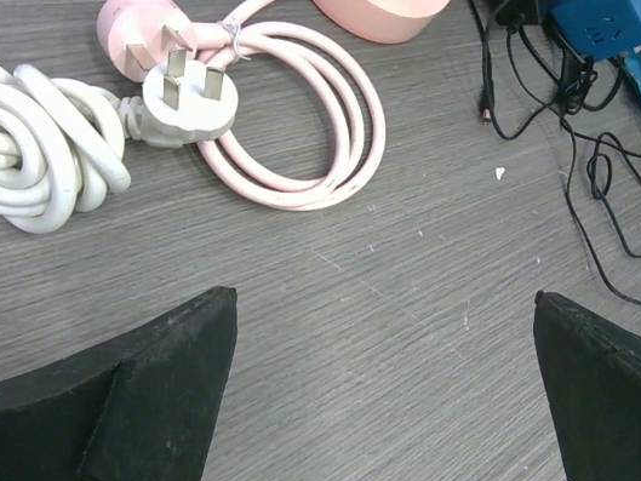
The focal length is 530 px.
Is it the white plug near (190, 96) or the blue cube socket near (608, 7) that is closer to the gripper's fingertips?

The white plug

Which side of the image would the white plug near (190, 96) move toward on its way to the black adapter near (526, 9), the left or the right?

Right

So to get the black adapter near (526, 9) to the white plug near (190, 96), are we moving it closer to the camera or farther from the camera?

Closer

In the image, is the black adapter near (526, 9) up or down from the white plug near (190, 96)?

Up

